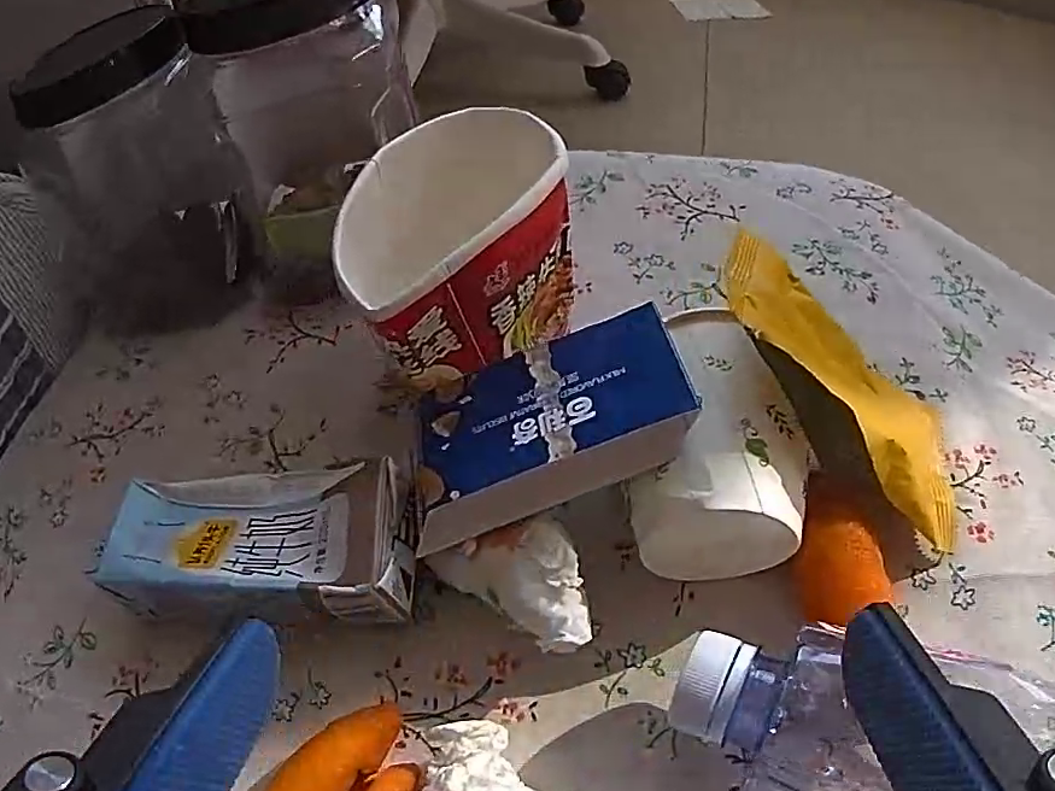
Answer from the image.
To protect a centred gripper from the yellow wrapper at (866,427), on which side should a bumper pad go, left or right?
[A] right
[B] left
A
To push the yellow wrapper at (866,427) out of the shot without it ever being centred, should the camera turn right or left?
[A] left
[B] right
A
